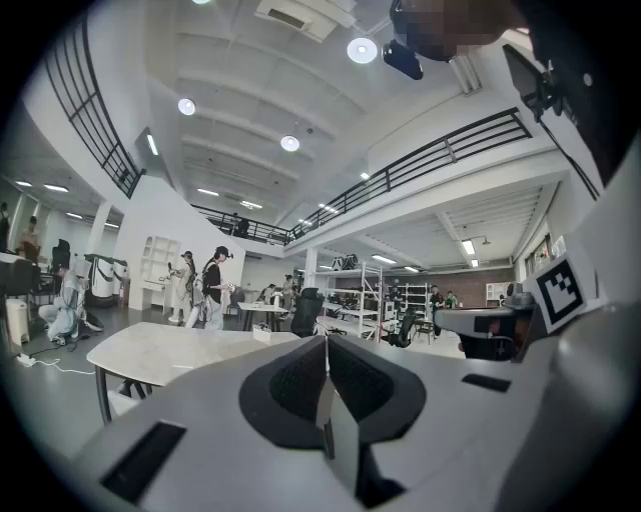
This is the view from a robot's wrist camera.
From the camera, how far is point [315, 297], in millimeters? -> The camera is 2036 mm from point [315, 297].
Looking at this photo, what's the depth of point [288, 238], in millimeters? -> Roughly 6655 mm from the viewpoint.
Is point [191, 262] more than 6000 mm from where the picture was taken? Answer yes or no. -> No.
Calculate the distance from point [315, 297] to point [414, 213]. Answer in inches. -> Looks like 77.9 in.
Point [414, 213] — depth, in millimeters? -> Depth: 2110 mm.
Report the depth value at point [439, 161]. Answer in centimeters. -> 199.9 cm from the camera.
